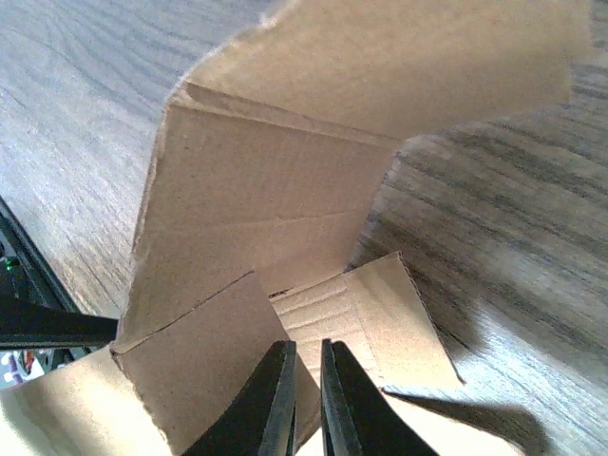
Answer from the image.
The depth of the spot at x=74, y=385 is 3.5 inches.
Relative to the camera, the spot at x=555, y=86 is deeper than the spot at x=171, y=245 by 0.9 inches.
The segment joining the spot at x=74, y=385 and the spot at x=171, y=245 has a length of 1.8 inches.
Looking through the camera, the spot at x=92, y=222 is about 11.3 inches away.
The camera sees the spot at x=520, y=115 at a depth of 4.3 inches.
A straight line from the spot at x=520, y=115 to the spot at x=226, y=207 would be 3.6 inches long.
